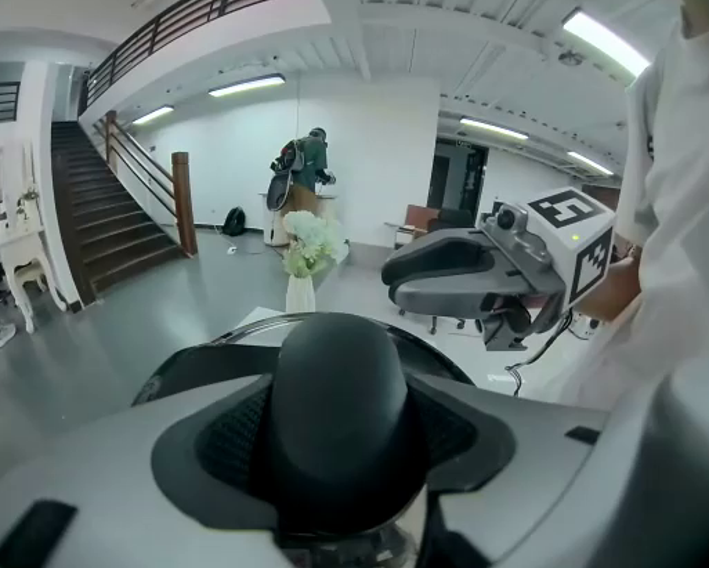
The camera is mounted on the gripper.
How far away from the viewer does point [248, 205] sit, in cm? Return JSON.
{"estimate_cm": 312.0}
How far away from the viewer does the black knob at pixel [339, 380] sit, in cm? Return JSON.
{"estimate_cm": 9.3}
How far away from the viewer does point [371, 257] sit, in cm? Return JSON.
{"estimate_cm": 298.8}
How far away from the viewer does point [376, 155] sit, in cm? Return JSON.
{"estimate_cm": 261.2}
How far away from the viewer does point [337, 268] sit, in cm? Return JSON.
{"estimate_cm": 260.2}
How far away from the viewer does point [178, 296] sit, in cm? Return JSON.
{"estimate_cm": 150.0}
